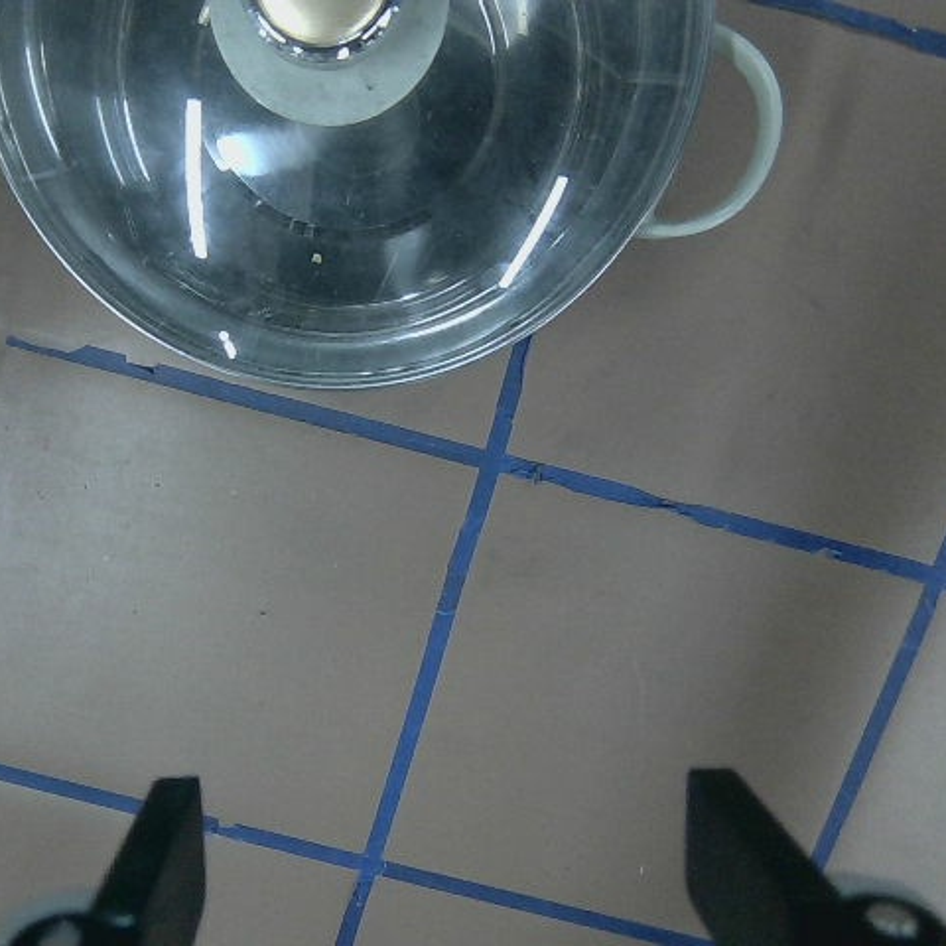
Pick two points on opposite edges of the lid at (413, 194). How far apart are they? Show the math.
Physical size ≈ 21.3 cm
Edges: (16, 194), (659, 194)
Size in the image = 659 - 16 = 643 px
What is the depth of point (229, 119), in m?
0.39
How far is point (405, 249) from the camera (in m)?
0.40
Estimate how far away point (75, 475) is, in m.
0.47
